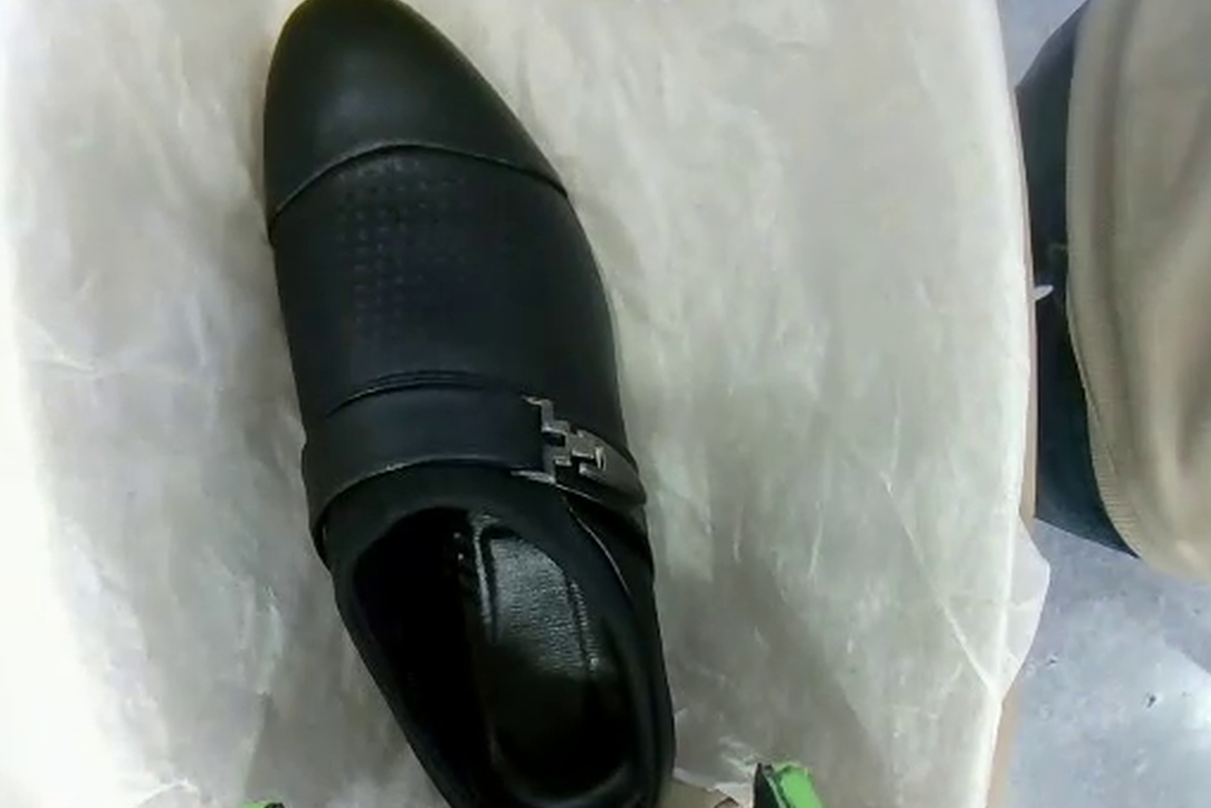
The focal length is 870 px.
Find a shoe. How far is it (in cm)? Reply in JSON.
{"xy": [459, 409], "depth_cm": 19.3}
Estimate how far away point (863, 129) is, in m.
0.182
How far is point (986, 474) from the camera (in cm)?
15.8
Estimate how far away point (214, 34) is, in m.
0.213
